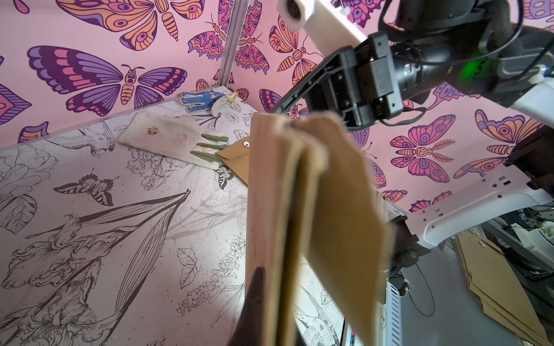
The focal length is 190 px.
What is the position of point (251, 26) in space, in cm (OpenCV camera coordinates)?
(-6.3, -49.7, 72.2)

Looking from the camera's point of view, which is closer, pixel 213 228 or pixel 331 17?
pixel 331 17

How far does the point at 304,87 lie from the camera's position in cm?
17.3

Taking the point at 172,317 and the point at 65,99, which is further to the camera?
the point at 65,99

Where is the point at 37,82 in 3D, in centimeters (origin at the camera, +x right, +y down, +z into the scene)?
(-43.9, -15.5, 36.8)

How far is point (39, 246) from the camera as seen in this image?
0.980 feet

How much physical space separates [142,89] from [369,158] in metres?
0.788

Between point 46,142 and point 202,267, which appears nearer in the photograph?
point 202,267

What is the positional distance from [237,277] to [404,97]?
38.0 cm

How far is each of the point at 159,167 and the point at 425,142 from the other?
0.790 m

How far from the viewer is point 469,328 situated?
52.6cm

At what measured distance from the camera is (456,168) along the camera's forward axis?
62.3 cm

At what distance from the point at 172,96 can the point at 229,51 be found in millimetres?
292

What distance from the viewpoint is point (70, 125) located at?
457 millimetres

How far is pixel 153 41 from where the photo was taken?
517 mm

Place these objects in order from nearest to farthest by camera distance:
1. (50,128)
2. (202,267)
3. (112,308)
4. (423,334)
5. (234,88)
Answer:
(112,308) < (202,267) < (50,128) < (423,334) < (234,88)

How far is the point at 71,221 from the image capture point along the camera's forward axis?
13.16 inches

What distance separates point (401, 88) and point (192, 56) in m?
0.667

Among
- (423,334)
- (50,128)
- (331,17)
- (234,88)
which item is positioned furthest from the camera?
(234,88)

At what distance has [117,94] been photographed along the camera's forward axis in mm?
512

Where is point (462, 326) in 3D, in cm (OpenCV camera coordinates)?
(52.1, 39.4, 52.1)

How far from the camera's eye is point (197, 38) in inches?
24.91

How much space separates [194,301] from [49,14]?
52.7 centimetres
